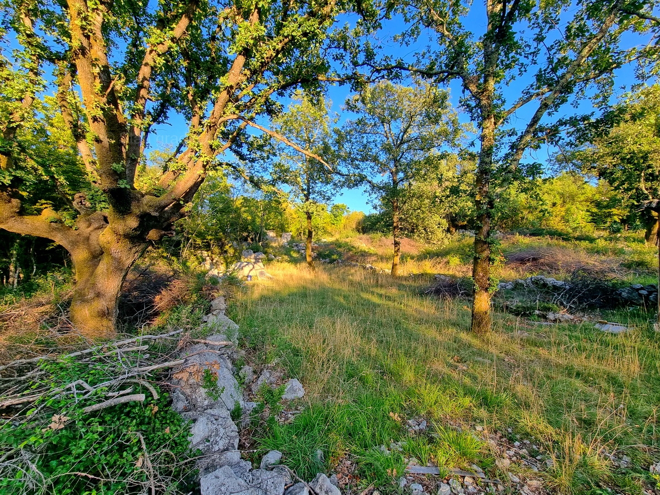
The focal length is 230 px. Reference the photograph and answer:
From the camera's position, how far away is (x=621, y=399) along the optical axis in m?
2.92

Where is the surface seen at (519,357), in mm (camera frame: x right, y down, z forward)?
(3313, 1928, 4008)

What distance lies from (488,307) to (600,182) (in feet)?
16.1

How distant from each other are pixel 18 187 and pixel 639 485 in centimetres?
889

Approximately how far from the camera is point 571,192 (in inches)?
592

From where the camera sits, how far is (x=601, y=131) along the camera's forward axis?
13.6 feet

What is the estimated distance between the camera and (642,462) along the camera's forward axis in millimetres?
2119

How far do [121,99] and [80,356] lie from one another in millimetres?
4306

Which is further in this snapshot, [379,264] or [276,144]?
[379,264]

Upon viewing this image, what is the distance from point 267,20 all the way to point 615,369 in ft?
30.3

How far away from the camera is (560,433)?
2.42 metres

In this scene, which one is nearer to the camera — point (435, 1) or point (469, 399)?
point (469, 399)

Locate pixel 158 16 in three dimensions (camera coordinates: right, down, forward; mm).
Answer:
(-3248, -4370, 4332)

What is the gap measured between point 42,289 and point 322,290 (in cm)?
712

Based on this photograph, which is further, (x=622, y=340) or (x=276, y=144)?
(x=276, y=144)

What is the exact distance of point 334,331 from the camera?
4.70 m

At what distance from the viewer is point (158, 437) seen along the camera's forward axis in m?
2.02

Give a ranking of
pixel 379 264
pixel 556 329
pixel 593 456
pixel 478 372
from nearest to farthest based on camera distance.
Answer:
pixel 593 456, pixel 478 372, pixel 556 329, pixel 379 264

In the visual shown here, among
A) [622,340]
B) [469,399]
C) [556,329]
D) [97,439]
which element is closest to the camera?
[97,439]

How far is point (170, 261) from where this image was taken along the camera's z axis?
8.68 m

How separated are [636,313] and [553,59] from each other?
6.28 meters

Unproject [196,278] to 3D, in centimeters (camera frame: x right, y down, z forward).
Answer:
(-377, 88, 646)

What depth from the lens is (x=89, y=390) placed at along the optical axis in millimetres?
2006
